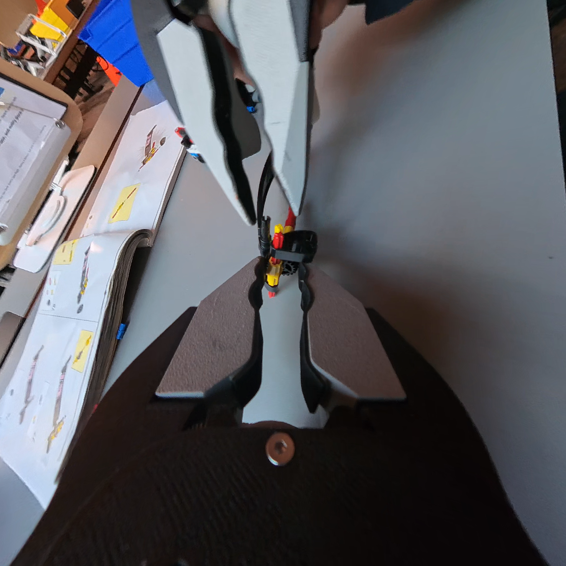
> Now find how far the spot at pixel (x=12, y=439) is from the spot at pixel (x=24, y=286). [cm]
27.6
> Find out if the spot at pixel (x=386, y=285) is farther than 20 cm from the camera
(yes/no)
No
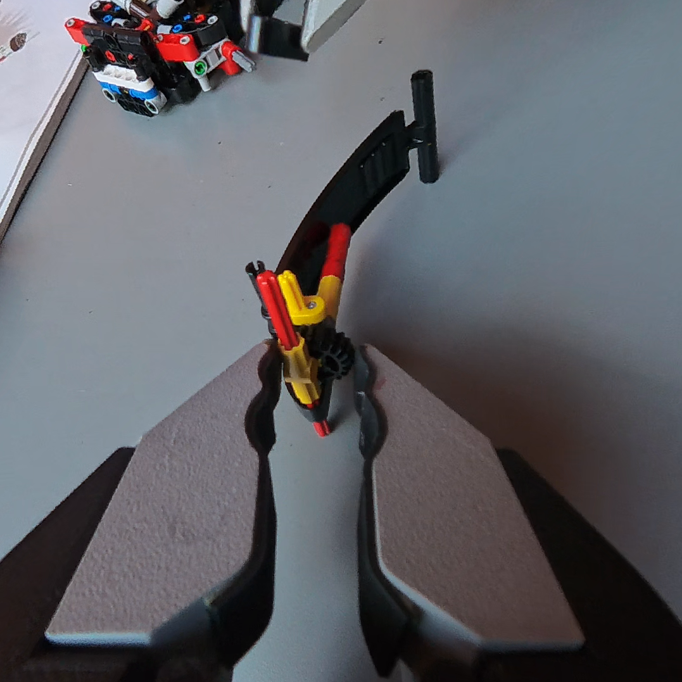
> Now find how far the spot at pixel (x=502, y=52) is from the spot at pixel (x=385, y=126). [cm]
9.3
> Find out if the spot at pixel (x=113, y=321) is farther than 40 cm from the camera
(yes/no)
No
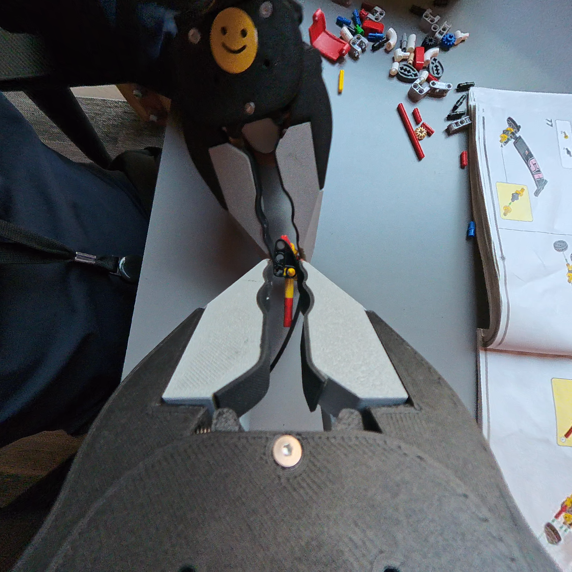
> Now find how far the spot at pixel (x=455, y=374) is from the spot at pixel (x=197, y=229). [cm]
28.6
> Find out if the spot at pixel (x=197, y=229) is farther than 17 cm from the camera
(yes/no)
Yes
